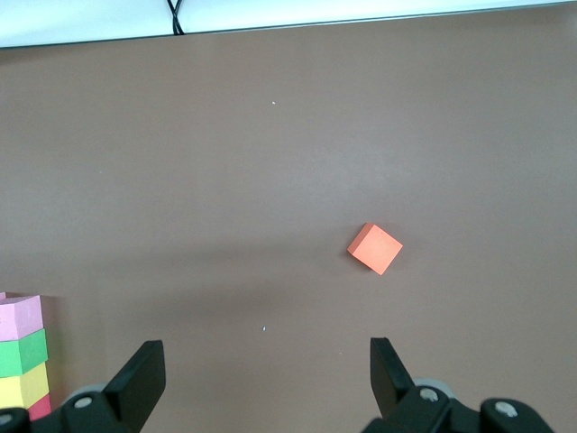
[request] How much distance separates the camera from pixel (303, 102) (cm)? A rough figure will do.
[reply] 62 cm
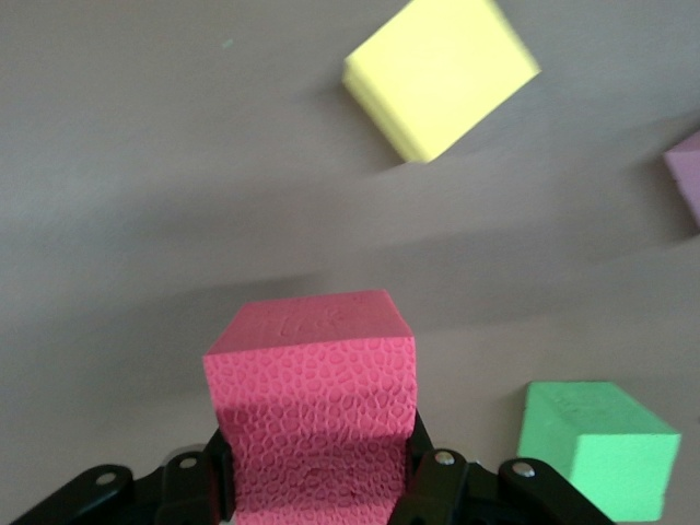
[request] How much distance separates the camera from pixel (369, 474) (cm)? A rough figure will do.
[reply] 12 cm
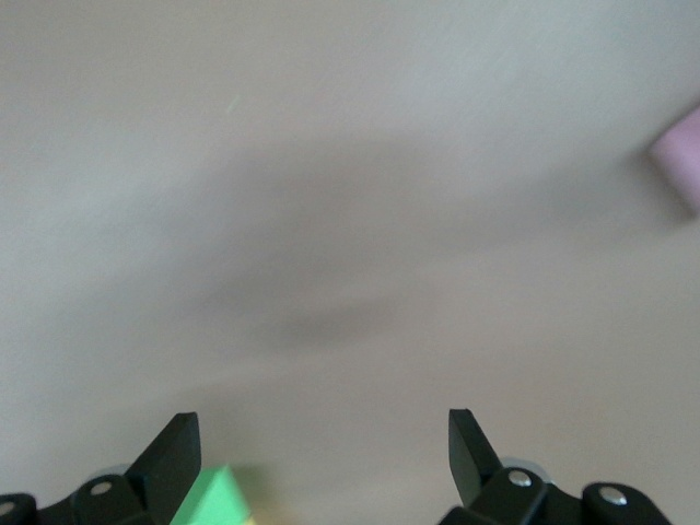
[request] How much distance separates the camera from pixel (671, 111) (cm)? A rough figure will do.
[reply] 26 cm
